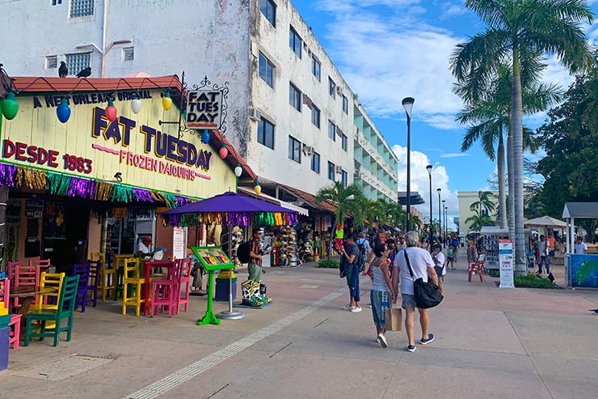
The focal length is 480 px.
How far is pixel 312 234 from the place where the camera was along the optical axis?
27.3m

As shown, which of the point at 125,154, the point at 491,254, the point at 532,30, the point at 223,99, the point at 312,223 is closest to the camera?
the point at 125,154

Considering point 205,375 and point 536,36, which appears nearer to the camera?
point 205,375

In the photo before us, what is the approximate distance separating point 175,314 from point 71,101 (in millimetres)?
4385

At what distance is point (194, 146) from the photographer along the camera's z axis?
12570 mm

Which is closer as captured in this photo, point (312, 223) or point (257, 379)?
point (257, 379)

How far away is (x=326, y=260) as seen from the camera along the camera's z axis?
75.6 feet

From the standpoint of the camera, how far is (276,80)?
22484 millimetres

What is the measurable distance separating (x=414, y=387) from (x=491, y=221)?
64.2 m

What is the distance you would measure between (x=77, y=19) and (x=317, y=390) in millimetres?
22704

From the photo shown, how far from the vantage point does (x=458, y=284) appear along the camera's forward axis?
16.6m

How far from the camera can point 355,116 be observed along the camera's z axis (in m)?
45.2

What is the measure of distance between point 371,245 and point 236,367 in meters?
21.7

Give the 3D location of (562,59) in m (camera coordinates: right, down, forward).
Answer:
(9.18, -4.87, 16.86)

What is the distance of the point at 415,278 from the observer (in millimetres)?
7035

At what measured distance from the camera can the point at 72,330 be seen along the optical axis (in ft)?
25.9

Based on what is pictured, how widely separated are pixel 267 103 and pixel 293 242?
660 centimetres

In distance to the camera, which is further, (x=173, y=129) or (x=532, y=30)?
(x=532, y=30)

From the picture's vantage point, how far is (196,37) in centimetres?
2012

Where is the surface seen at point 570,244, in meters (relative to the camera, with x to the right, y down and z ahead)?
(9.94, 1.62, 17.70)

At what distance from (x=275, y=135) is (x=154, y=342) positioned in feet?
52.7

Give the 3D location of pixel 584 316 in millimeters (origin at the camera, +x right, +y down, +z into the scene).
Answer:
(6027, 2455, 10219)

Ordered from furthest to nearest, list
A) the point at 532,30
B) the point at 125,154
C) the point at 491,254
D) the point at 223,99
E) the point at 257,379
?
the point at 491,254, the point at 532,30, the point at 223,99, the point at 125,154, the point at 257,379
